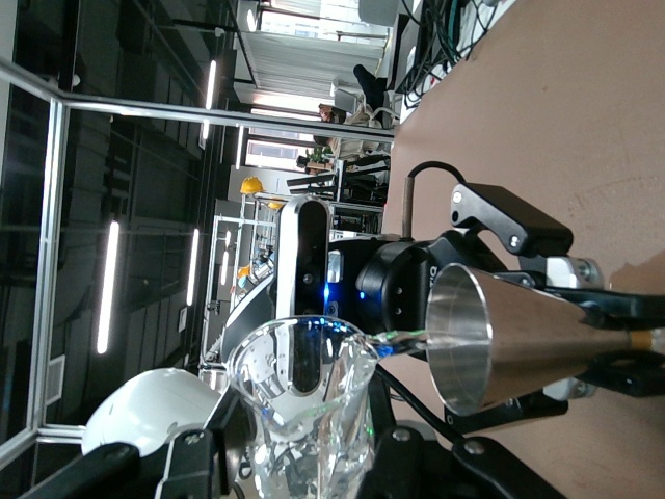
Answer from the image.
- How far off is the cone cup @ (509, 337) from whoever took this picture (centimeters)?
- Roughly 11.2 centimeters
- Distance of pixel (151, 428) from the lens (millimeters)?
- Roughly 442 millimeters
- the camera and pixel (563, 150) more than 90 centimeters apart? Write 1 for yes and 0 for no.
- 0
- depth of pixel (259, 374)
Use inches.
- Roughly 5.8 inches
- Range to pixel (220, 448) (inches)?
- Roughly 4.7 inches
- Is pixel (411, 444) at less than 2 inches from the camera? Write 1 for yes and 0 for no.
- 0
